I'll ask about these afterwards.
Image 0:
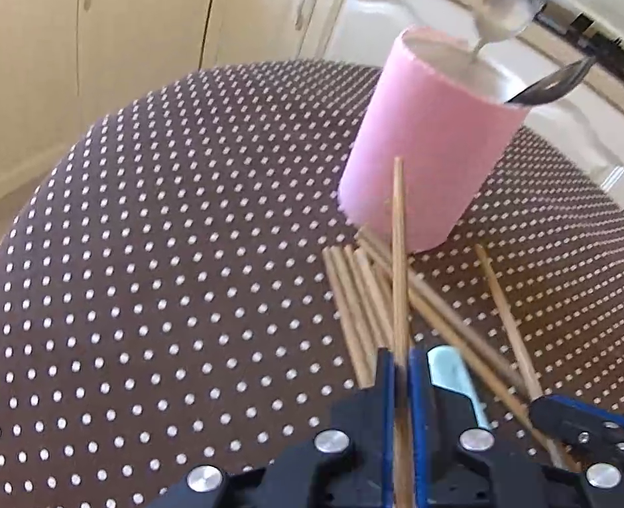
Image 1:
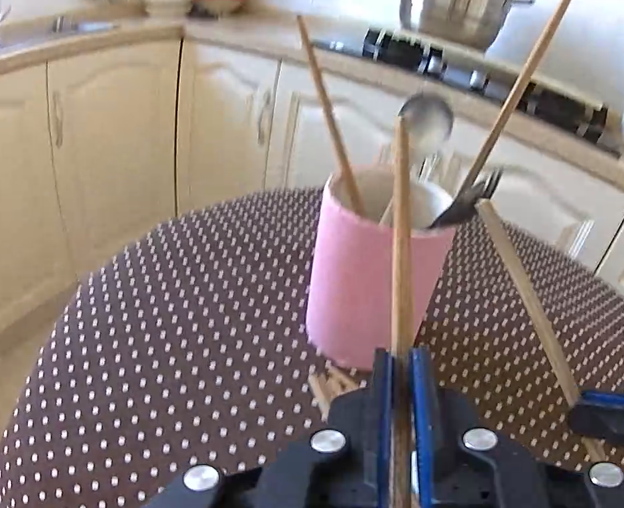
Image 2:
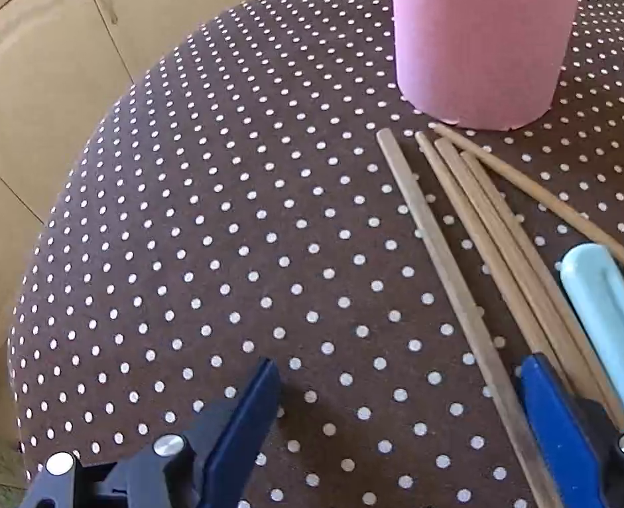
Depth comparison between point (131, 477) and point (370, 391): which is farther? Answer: point (370, 391)
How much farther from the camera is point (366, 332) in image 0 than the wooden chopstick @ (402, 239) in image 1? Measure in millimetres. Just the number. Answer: 48
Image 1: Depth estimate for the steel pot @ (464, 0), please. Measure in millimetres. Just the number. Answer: 771
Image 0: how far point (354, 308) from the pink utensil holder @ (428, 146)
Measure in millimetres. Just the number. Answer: 86
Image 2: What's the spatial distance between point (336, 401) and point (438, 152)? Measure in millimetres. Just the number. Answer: 98
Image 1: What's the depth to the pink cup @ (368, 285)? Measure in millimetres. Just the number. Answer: 233
